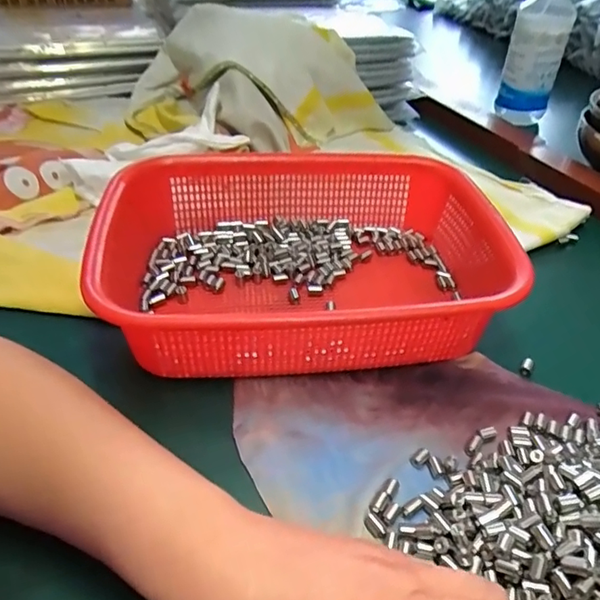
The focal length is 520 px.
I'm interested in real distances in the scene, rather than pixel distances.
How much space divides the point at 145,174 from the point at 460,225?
261mm

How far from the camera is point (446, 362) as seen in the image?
1.200 ft

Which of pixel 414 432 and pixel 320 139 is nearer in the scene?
pixel 414 432

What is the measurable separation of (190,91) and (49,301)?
401 mm

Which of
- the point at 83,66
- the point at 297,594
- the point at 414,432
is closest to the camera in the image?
the point at 297,594

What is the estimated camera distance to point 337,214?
0.489m

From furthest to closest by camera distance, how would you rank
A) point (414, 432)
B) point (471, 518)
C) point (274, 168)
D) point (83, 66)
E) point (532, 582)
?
point (83, 66)
point (274, 168)
point (414, 432)
point (471, 518)
point (532, 582)

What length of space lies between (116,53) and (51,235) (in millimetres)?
387

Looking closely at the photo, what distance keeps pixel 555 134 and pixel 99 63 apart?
0.806 m

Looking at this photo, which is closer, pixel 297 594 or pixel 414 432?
pixel 297 594

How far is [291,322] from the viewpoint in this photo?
29.6cm

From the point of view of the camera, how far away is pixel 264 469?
0.980ft

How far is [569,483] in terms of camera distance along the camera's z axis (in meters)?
0.274

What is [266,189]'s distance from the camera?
0.462 meters

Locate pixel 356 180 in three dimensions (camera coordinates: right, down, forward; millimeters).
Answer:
(51, -106, 467)

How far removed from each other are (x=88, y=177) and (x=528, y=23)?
0.540 metres

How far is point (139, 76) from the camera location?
2.404ft

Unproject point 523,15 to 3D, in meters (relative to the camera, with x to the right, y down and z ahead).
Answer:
(0.273, -0.347, 0.641)

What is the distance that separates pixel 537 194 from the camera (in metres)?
0.548

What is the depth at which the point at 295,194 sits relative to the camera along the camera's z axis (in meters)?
0.471

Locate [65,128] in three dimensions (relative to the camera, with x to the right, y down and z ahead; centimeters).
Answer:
(-28.4, -20.8, 65.8)

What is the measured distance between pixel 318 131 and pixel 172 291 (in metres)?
0.315

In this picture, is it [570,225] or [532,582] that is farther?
[570,225]
